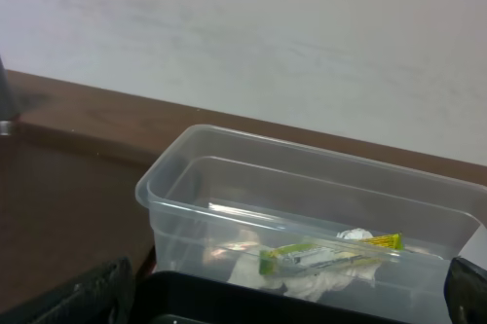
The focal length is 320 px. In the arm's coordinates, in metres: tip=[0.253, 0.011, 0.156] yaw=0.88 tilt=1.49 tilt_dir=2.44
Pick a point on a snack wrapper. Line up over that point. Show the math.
Snack wrapper: pixel (313, 254)
Where the gripper would land: below the picture
Gap right in the picture ≈ 0.033 m
Gap up in the picture ≈ 0.109 m
Picture right, in the arm's axes = (cos(yaw), sin(yaw)) = (cos(0.88), sin(0.88)) = (0.637, 0.771)
Picture up, in the arm's axes = (-sin(yaw), cos(yaw)) = (-0.771, 0.637)
Move = gap right * picture right + gap up * picture up = 0.033 * (0.637, 0.771) + 0.109 * (-0.771, 0.637) = (-0.063, 0.095) m
Goal = tip + move = (0.253, 0.011) + (-0.063, 0.095) = (0.190, 0.106) m
Length of the move = sqrt((-0.063)^2 + 0.095^2) = 0.114 m
Lined up before moving (within 0.02 m)? 0.114 >= 0.02, so no
